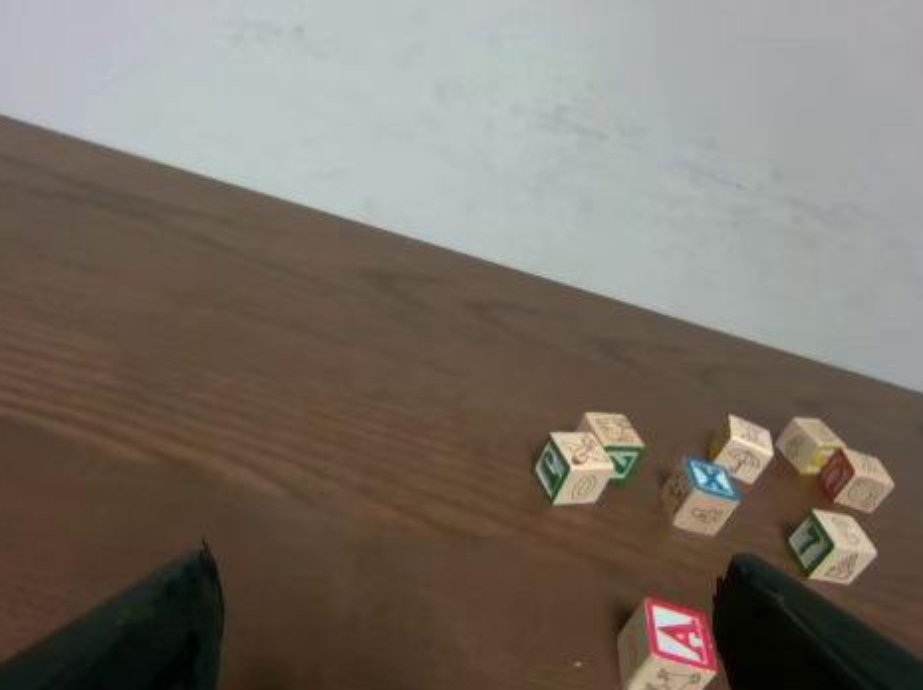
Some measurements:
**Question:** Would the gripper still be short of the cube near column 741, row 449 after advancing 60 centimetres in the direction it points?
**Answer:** No

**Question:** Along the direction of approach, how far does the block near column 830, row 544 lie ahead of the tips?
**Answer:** 0.210 metres forward.

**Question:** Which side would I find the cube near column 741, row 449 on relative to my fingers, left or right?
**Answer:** Right.

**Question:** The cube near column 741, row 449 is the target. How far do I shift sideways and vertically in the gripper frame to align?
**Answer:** The gripper should go 0.177 metres right and 0.167 metres down.

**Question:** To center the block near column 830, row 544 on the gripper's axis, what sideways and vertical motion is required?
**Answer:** Move 0.205 metres right and 0.183 metres down.

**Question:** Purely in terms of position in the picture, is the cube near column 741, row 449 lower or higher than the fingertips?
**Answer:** The cube near column 741, row 449 is higher in the picture.

